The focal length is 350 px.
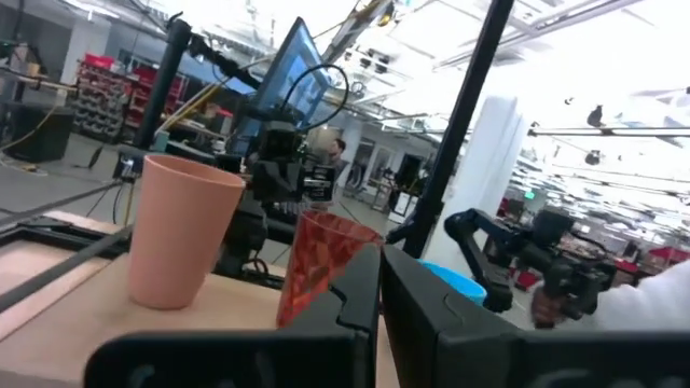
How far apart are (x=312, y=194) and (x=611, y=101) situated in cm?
500.9

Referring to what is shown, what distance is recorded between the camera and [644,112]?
3.94 m

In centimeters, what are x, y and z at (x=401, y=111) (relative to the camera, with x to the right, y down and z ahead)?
(79.4, -127.5, 518.0)

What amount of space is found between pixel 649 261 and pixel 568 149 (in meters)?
1.87

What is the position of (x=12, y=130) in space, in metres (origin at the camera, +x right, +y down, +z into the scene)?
(-3.546, -0.704, 3.654)

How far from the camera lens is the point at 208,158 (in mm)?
1154

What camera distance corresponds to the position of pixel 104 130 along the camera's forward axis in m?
4.85

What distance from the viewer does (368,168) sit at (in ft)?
16.86

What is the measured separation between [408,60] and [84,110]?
459.0cm

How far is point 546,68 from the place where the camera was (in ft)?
12.89

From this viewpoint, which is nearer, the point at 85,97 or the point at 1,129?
the point at 1,129

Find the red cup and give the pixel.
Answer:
(322, 264)

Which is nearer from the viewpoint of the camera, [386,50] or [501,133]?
[501,133]

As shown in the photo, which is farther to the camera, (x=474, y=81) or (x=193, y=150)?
(x=193, y=150)

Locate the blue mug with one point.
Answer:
(453, 281)

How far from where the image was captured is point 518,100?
3.79 m

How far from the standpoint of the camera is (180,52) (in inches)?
41.93

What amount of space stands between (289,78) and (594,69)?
412.0cm

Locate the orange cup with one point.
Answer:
(177, 233)

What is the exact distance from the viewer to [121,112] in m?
4.91
